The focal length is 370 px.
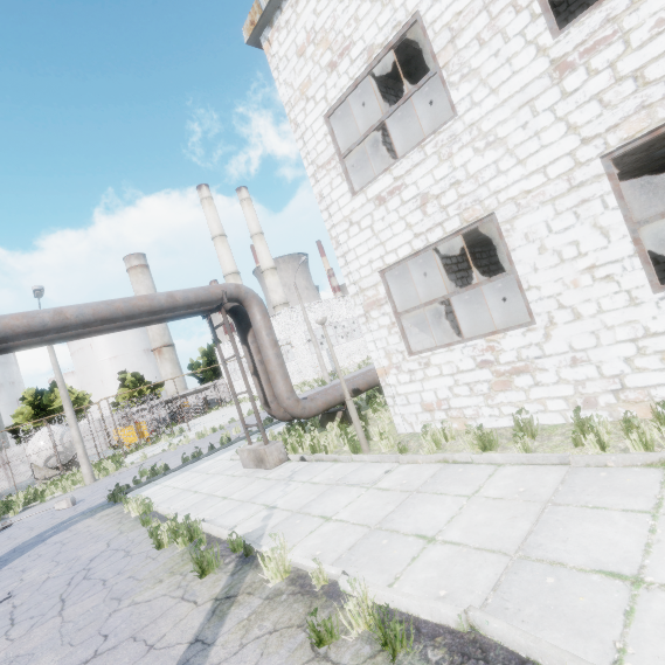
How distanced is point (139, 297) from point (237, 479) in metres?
5.43

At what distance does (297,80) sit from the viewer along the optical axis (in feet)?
30.4

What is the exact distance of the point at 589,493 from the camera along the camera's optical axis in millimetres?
4365

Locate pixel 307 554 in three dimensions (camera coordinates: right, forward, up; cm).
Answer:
(-34, 513, -304)

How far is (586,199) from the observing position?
567cm

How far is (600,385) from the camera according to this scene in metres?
6.08

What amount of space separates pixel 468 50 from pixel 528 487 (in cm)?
699

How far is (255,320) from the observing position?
11152 mm

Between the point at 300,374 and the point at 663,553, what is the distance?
35.3 metres

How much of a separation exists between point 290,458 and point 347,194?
7110 millimetres

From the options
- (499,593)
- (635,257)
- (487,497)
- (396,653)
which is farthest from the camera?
(635,257)

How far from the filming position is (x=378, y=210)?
8405 millimetres

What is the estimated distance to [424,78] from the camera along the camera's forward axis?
7042 millimetres

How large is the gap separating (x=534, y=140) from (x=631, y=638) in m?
6.27

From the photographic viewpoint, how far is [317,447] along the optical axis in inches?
394

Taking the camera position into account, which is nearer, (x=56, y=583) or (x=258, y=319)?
(x=56, y=583)

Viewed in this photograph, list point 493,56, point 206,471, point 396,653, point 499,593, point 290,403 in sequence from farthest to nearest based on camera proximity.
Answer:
point 206,471, point 290,403, point 493,56, point 499,593, point 396,653

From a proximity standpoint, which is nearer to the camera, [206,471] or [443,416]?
[443,416]

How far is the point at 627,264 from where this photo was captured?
18.0ft

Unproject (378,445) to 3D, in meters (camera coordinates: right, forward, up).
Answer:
(1.09, 9.00, -2.72)

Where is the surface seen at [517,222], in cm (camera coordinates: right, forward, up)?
(316, 642, 188)

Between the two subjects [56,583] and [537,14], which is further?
[56,583]

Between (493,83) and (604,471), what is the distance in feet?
20.0
